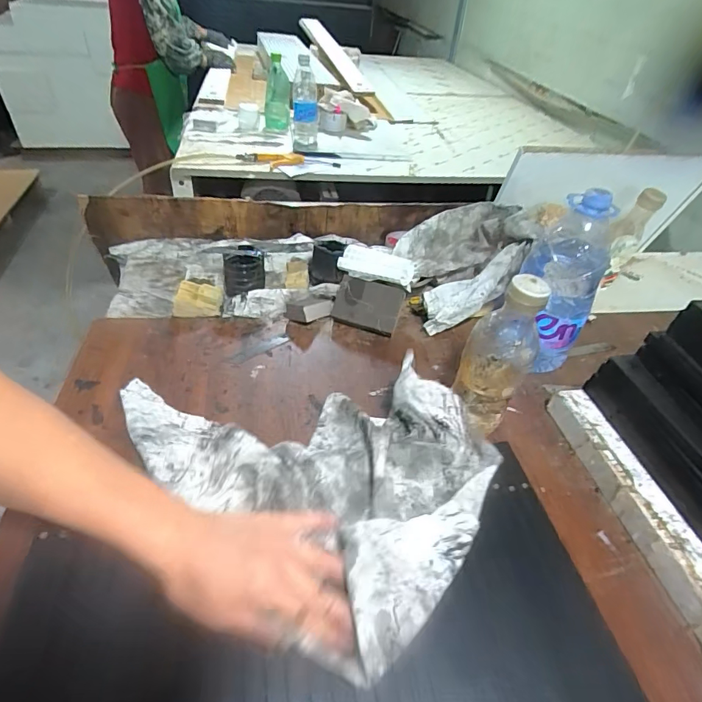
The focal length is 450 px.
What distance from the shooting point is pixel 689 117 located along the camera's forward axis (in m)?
1.115

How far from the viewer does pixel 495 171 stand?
132.1 centimetres

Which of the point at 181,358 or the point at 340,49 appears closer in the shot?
the point at 181,358

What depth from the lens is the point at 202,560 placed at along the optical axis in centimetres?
33.2

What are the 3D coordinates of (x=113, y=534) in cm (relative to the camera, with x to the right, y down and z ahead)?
(-17.1, 13.2, 32.6)

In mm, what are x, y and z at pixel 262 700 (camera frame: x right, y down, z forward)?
(-61, 242, 314)

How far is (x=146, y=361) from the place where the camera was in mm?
614

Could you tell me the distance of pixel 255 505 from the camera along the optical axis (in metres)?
0.403

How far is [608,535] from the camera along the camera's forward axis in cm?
47.5

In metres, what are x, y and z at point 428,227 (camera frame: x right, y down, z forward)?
(0.137, -0.217, 0.800)

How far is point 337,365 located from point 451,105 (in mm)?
1557

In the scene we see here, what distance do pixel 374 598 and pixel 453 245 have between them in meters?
0.610

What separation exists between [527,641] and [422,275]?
0.547 metres

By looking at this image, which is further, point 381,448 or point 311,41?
point 311,41

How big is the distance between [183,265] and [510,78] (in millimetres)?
1747

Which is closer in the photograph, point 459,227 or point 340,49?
point 459,227

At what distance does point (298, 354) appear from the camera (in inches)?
25.83

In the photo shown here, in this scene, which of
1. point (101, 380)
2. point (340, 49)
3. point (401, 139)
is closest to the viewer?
point (101, 380)

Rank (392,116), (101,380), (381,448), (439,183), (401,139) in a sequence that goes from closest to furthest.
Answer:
(381,448) → (101,380) → (439,183) → (401,139) → (392,116)

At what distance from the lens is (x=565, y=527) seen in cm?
48.2

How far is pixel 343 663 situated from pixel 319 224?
0.729m

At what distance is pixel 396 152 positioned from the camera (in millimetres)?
1343

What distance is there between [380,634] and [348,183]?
1.141 m
